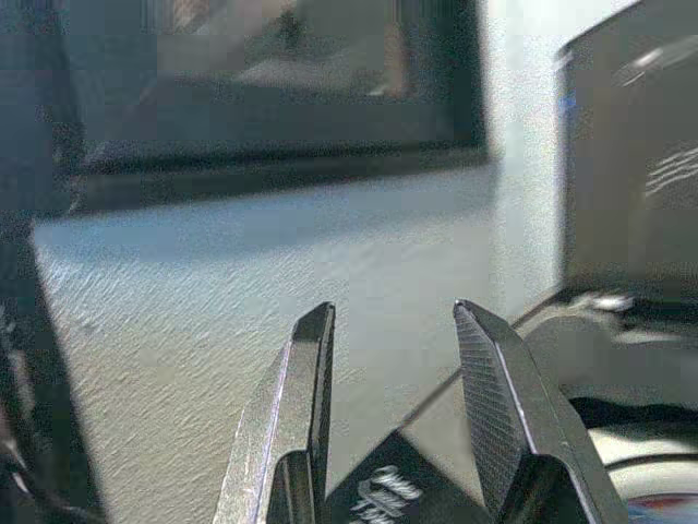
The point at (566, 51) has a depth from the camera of 0.451 metres.
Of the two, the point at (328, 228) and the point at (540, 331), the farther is the point at (328, 228).
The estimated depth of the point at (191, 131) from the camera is 0.387 metres.
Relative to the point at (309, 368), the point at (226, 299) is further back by 0.321 metres.
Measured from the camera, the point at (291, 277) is 0.445 metres away.
